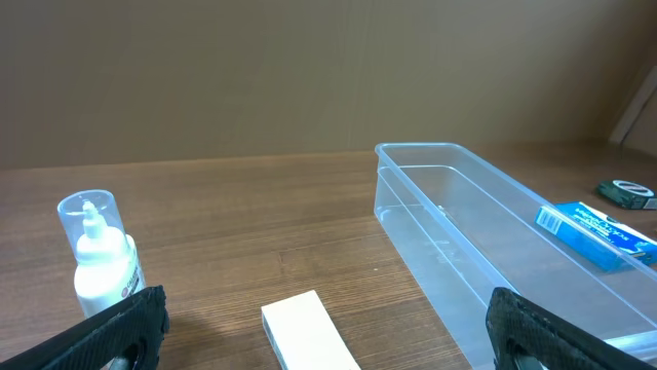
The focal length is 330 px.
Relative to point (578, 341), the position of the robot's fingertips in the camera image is higher.
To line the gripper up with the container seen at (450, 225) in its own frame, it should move 104 millimeters right and 84 millimeters down.
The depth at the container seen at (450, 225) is 286 millimeters.
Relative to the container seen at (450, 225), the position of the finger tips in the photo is lower.
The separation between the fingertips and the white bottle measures 180 millimeters.
